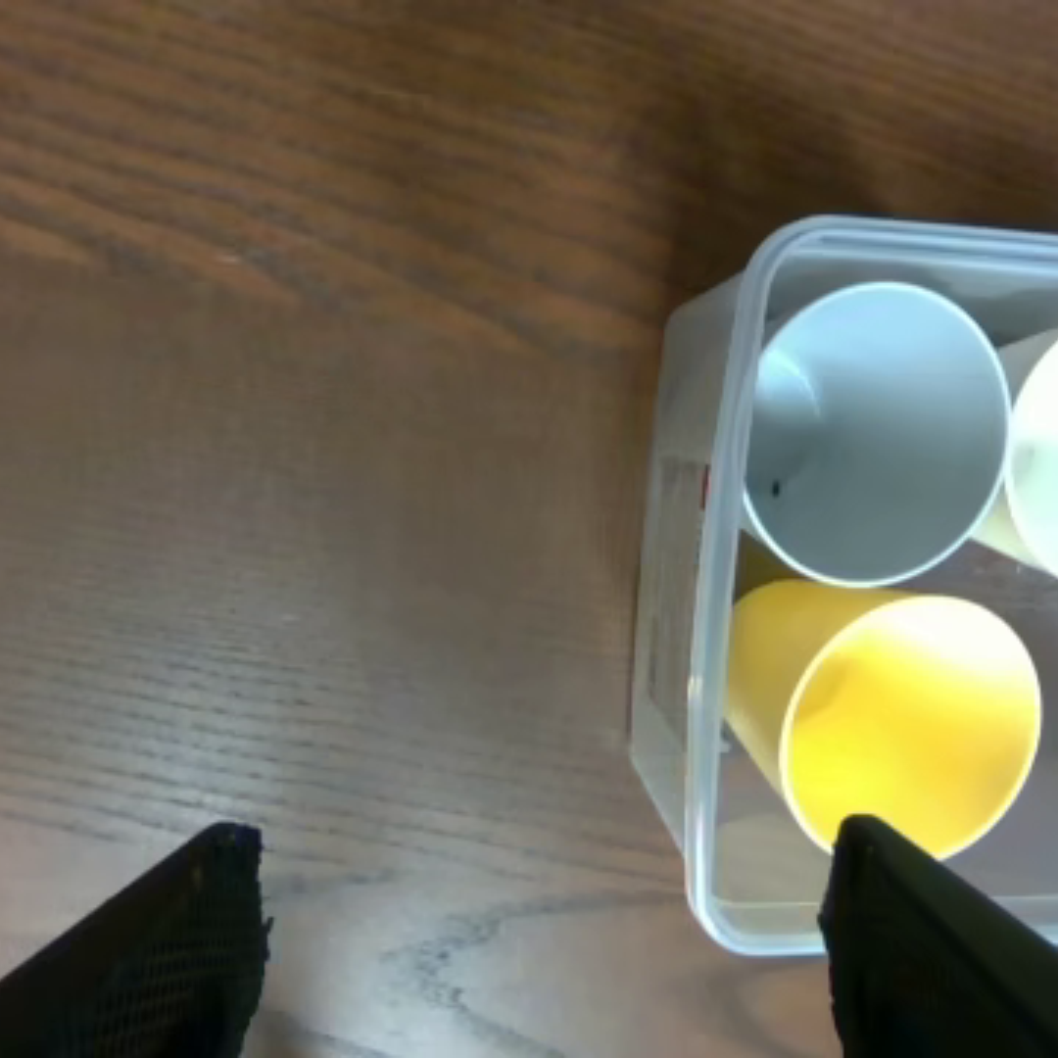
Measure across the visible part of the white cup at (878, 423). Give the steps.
True size ≈ 7.8 cm
Edge pixels: (867, 587), (889, 282)
Apparent size = sqrt((889 - 867)^2 + (587 - 282)^2) = 306 px
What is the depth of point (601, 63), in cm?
30.4
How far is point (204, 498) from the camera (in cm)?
30.1
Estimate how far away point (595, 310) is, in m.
0.315
